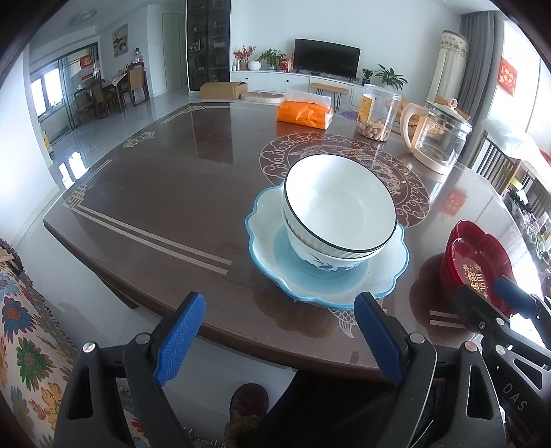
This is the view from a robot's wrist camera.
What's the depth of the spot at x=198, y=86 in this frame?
It's roughly 263.1 centimeters from the lens.
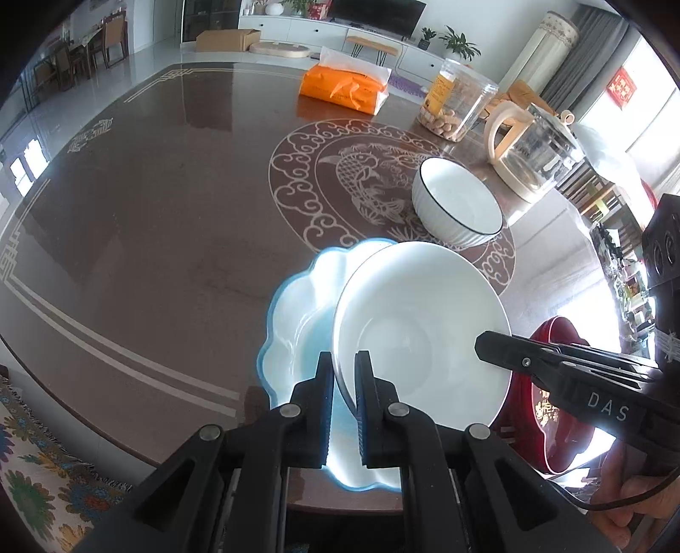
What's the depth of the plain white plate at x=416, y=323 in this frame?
It's roughly 16.1 centimeters from the lens.
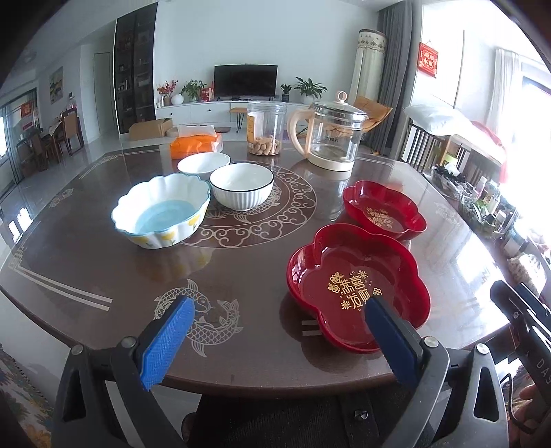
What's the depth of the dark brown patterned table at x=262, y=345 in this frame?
It's roughly 20.7 centimeters from the lens.
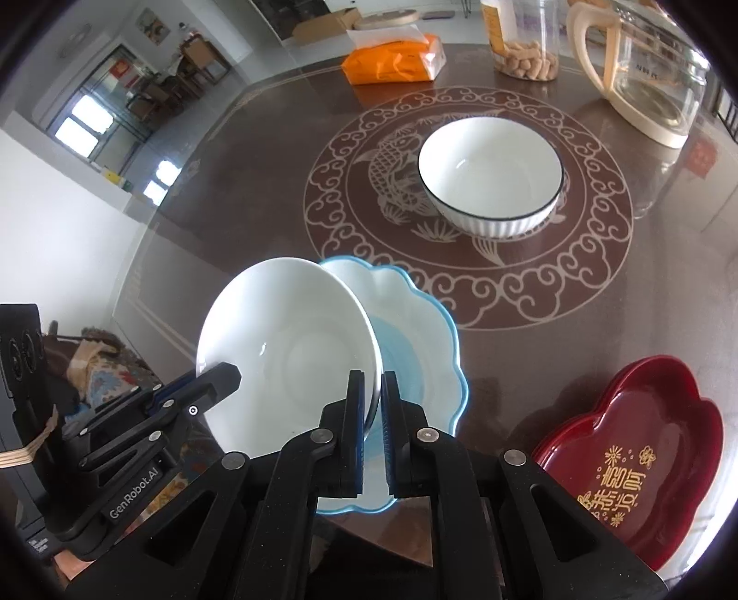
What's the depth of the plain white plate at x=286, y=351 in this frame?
It's roughly 16.9 centimeters from the lens.
